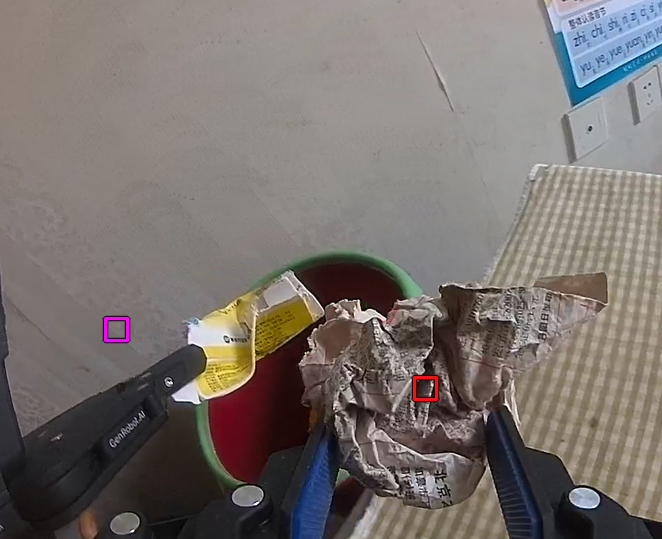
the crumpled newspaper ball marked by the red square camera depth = 10.2 centimeters
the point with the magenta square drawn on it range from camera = 50.2 centimeters
